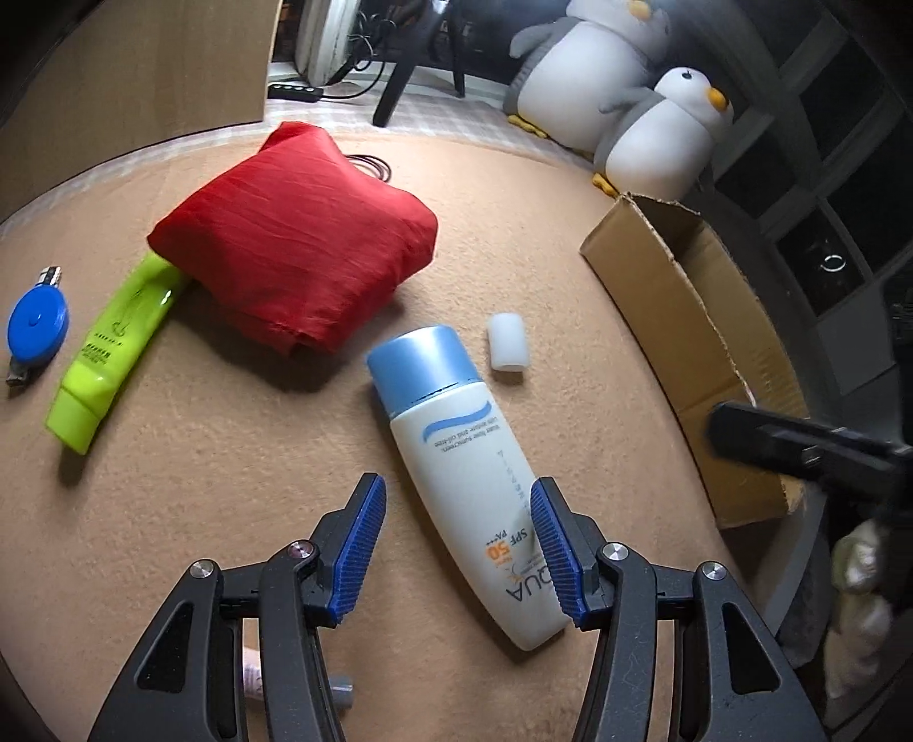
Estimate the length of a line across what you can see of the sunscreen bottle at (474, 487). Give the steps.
True size ≈ 4.3 cm
Endpoints: (427, 512), (526, 461)
Size in the image = √((526 - 427)² + (512 - 461)²) = 111 px
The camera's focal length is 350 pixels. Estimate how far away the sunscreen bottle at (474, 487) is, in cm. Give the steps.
Distance from the camera = focal length · true size / size in the image = 350 · 4.3 / 111 = 13.6 cm
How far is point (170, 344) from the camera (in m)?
0.125
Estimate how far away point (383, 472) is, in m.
0.141
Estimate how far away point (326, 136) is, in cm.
13.5
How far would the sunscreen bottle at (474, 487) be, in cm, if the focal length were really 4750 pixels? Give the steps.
Distance from the camera = focal length · true size / size in the image = 4750 · 4.3 / 111 = 184.0 cm
